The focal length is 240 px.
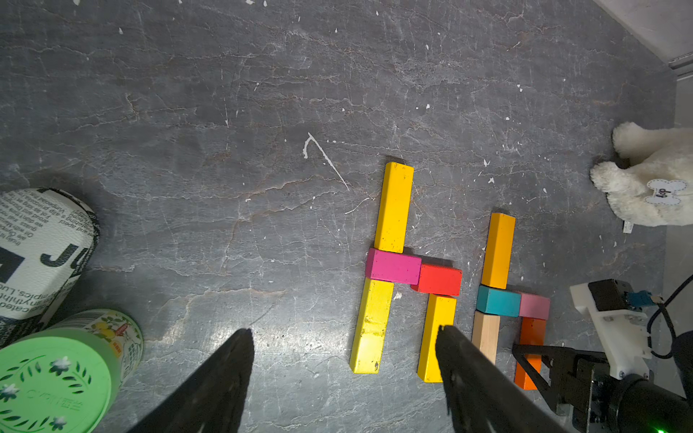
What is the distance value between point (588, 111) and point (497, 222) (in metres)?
0.288

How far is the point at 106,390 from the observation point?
150 mm

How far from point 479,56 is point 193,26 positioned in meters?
0.340

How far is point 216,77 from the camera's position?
22.1 centimetres

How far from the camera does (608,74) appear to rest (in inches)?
16.93

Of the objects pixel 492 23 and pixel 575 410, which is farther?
pixel 492 23

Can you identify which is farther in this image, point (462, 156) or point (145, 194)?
point (462, 156)

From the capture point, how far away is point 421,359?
283 mm

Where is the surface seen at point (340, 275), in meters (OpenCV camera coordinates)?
(-0.005, 0.067, 0.256)

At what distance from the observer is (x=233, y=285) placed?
0.727 ft

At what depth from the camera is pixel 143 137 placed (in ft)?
0.661

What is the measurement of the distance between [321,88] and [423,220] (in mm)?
181

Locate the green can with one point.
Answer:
[55,378]

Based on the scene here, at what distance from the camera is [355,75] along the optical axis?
26.7 cm

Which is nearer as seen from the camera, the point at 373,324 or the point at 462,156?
the point at 373,324

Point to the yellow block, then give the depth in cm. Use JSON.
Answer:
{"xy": [370, 326], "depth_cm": 25.0}

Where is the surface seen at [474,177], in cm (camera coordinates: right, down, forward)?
(17.1, -3.7, 32.1)

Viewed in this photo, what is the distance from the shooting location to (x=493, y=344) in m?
0.309

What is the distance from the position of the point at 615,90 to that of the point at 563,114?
16.0 cm
